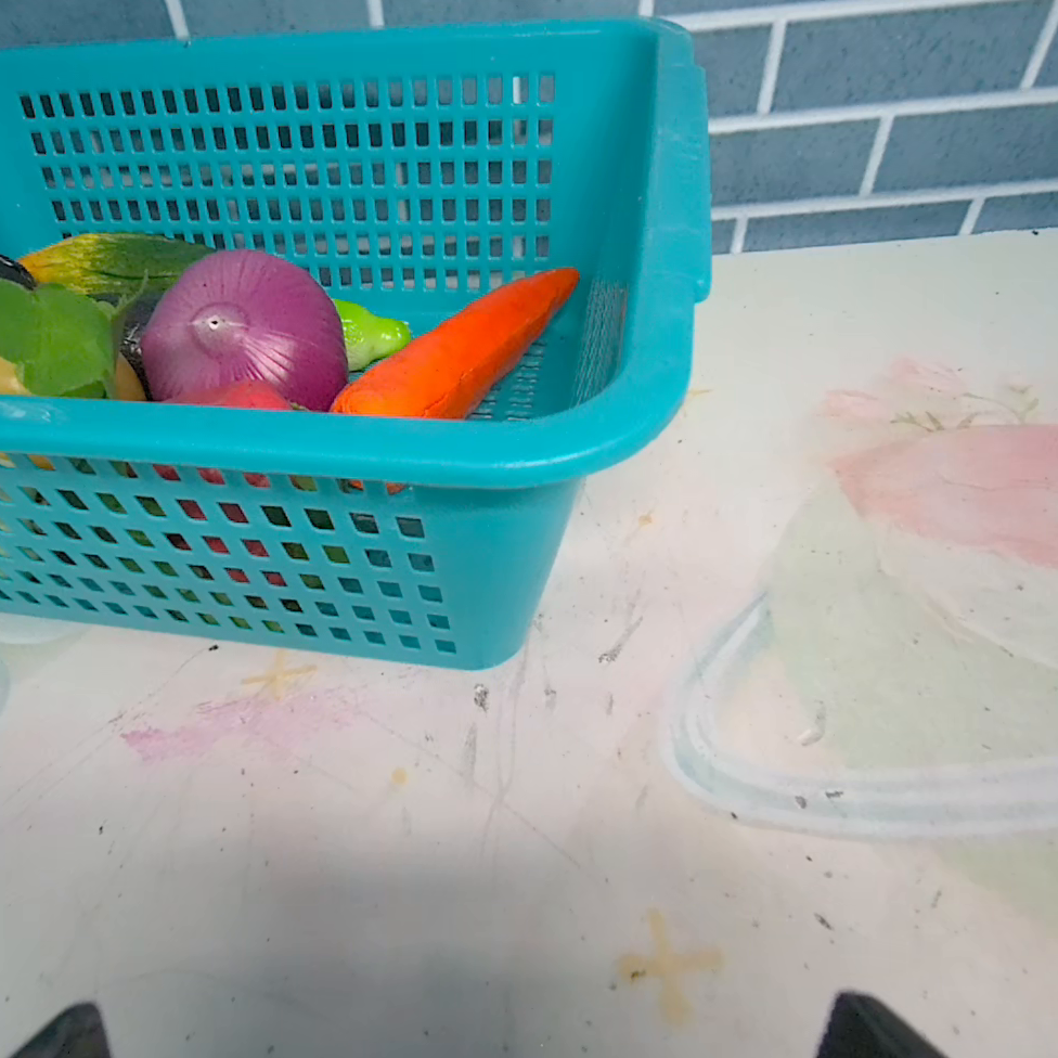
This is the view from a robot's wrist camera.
**Question:** in the image, relative to the food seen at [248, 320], is the orange carrot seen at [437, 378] left or right?
**Answer:** right

**Question:** Looking at the gripper camera image, is the food wider than 11cm?
**Answer:** No

**Question:** Seen from the wrist camera, is moving the teal basket seen at [429, 162] toward the food a move to the right or to the left?
**Answer:** left

**Question:** To reach the orange carrot in this image, which way should the teal basket seen at [429, 162] go vertically?
**Answer:** down

